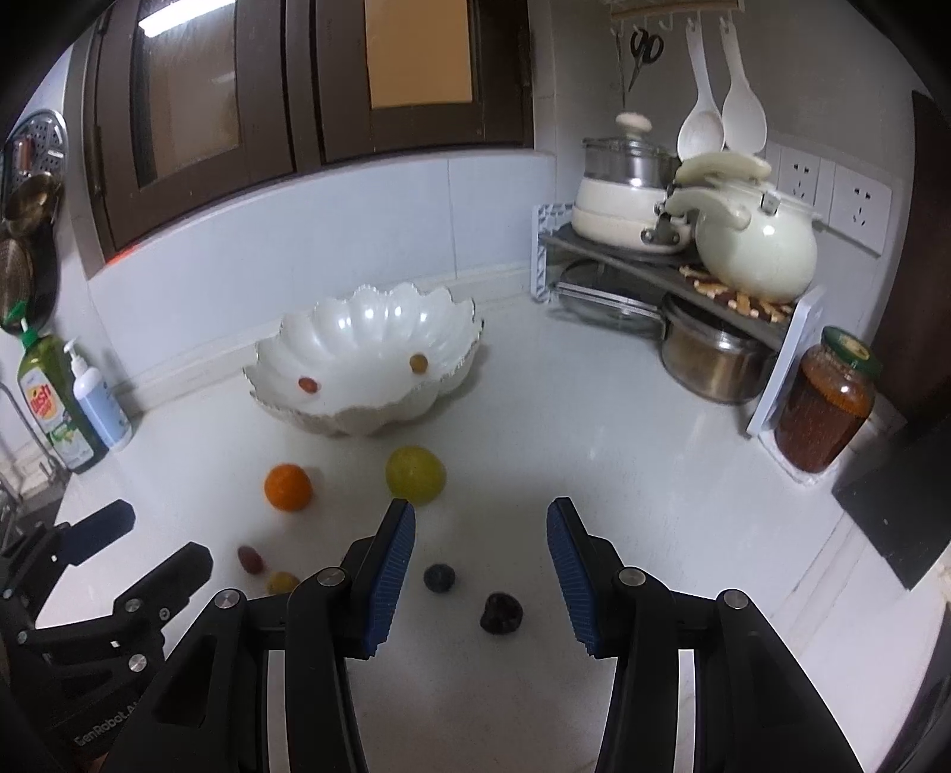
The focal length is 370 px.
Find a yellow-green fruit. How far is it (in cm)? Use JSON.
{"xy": [415, 474], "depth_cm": 28.3}
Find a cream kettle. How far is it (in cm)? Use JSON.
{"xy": [752, 244], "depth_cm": 26.7}
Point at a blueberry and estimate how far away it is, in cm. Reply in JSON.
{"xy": [440, 577], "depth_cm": 23.7}
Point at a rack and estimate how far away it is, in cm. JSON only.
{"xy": [671, 267], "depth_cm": 37.9}
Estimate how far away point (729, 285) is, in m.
0.324
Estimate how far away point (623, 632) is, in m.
0.057
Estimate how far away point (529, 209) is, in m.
0.541
